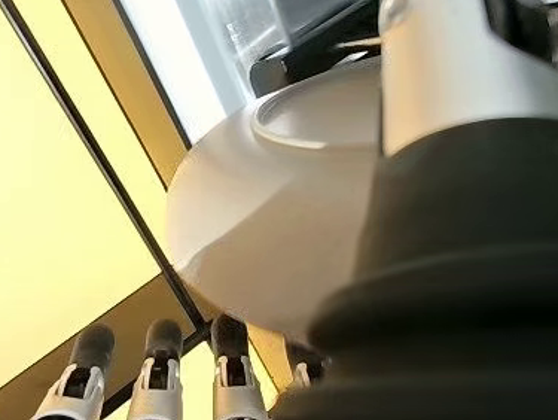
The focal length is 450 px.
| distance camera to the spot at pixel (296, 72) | 8.8 inches |
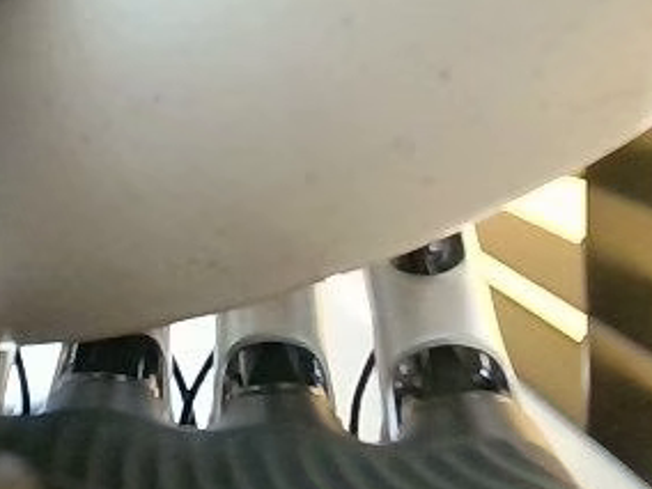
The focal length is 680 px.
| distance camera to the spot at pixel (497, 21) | 3.2 inches |
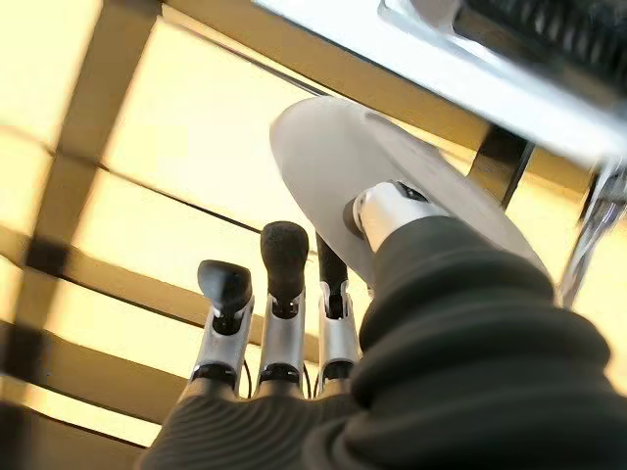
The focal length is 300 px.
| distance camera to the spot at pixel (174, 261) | 18.4 inches |
